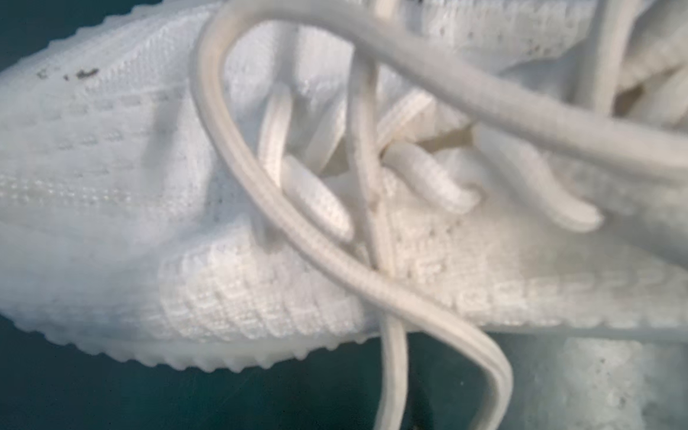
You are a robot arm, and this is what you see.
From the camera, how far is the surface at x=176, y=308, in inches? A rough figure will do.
The camera is 3in from the surface at x=176, y=308.
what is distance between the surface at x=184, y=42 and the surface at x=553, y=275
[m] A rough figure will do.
0.09m or so.
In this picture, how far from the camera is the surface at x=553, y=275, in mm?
Roughly 70mm.
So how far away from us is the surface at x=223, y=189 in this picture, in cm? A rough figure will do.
Somewhere near 9cm.
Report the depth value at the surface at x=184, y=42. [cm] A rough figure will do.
It's about 9cm away.
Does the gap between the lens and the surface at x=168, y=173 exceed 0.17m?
no
